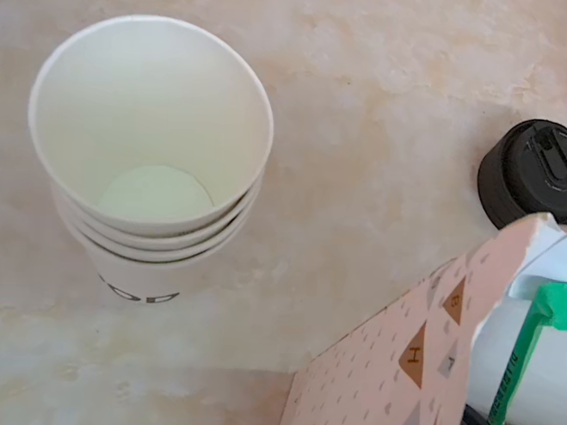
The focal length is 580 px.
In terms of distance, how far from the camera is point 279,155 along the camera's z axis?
42.7cm

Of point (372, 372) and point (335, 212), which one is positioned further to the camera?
point (335, 212)

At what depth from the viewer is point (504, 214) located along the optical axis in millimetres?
417

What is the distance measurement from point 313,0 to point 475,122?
0.168 metres

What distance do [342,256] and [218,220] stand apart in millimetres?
173

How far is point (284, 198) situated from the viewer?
415 mm

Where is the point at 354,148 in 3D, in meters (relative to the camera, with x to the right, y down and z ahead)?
(0.057, -0.047, 0.442)

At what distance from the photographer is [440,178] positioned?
45.0 cm

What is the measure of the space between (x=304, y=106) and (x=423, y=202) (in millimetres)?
115

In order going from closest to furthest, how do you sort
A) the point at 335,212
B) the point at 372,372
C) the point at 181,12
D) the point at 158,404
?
the point at 372,372, the point at 158,404, the point at 335,212, the point at 181,12

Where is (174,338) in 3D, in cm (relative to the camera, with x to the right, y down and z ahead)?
(-6.0, 6.9, 36.7)

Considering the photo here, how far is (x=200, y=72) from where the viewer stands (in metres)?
0.273

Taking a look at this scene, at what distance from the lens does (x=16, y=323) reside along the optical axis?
1.163ft

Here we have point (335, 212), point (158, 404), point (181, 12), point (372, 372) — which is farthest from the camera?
point (181, 12)

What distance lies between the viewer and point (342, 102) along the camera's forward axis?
1.496ft

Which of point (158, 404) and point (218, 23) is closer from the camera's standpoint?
point (158, 404)

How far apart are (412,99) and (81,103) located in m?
0.284

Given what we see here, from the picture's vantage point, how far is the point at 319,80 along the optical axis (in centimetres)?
45.8

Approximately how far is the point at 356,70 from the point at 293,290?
183mm

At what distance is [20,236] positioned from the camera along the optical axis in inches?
14.67

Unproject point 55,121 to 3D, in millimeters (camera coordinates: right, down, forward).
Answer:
(-85, -34, 249)

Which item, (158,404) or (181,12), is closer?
(158,404)

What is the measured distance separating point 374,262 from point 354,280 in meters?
0.020
